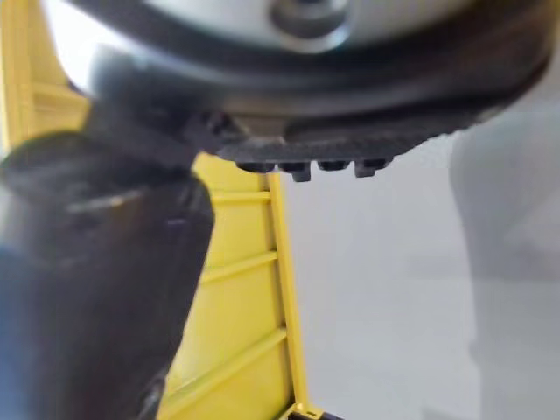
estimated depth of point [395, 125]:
66 millimeters
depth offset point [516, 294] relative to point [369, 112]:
63 millimeters
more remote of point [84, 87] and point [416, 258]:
point [416, 258]
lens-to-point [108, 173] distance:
60 millimeters
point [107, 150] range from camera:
63 millimeters
